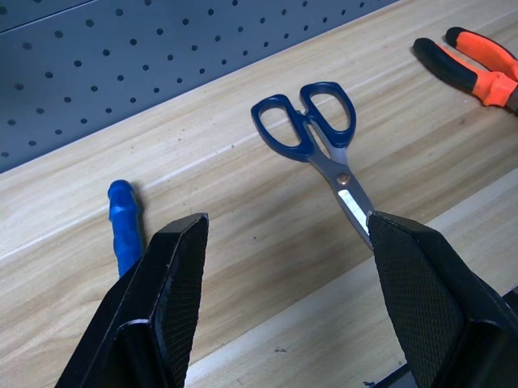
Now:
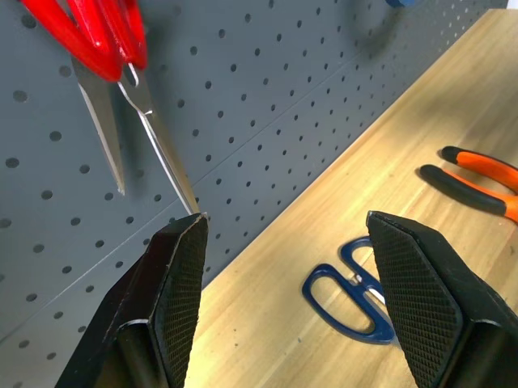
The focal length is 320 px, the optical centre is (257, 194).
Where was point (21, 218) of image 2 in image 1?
out of view
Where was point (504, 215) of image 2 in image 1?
[472, 92]
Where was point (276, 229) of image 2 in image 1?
[255, 69]
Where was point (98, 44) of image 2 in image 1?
out of view
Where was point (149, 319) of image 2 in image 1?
on the gripper
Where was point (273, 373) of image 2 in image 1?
[200, 162]
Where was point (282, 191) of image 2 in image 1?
[271, 33]
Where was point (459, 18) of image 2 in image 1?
out of view
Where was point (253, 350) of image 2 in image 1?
[193, 145]
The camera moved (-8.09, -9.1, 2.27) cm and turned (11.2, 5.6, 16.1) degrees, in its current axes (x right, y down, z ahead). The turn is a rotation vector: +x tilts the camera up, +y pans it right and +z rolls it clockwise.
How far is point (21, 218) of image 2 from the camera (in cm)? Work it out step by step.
Same point in image 1: out of view, so can't triangulate
Depth: about 17.4 cm
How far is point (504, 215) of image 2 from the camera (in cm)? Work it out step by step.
Same point in image 1: (472, 92)
Lens distortion: too large to triangulate
Depth: about 26.1 cm
